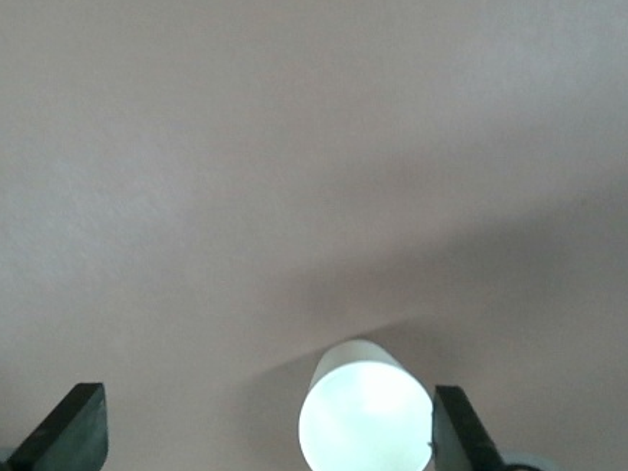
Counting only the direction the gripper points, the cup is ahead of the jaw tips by 0.143 meters.
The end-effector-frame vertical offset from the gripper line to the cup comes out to 0.082 meters down.
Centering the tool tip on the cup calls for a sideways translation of 0.045 meters right.
